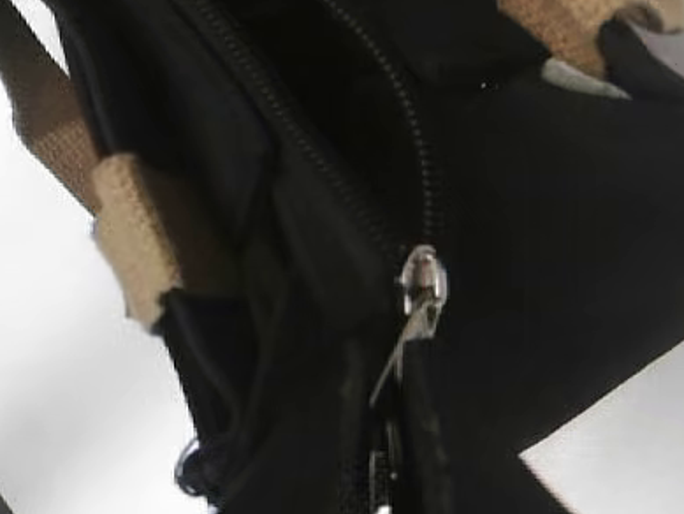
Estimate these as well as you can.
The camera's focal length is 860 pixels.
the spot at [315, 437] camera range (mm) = 91
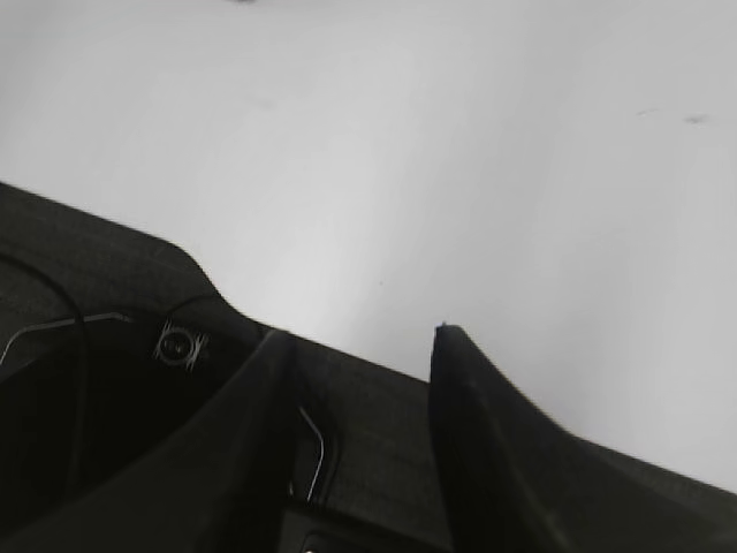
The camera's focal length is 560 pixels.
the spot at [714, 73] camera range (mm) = 309
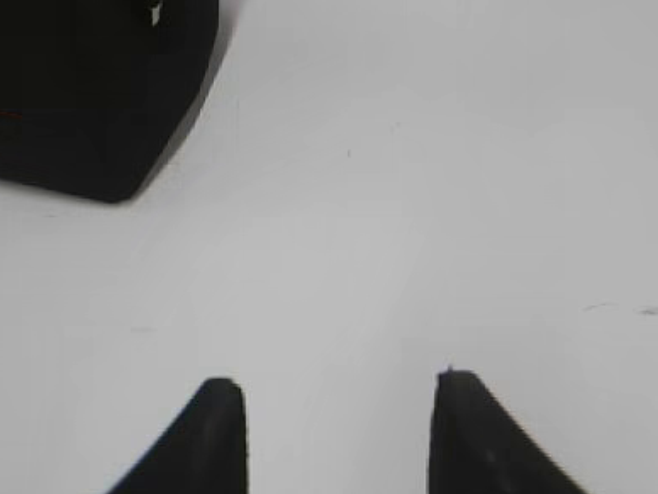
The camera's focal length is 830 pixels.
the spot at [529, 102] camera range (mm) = 462
